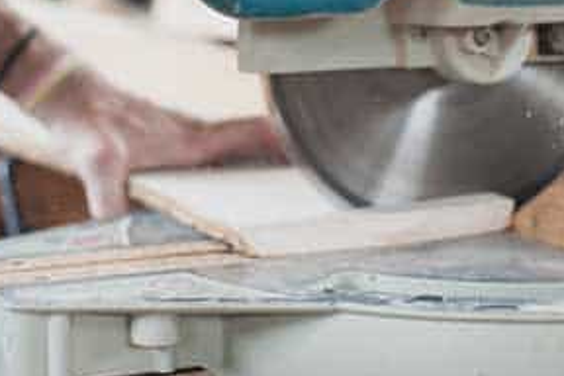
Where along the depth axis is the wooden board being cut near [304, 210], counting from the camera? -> Around 1.7 metres.
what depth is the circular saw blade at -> Estimated at 1.7 metres.
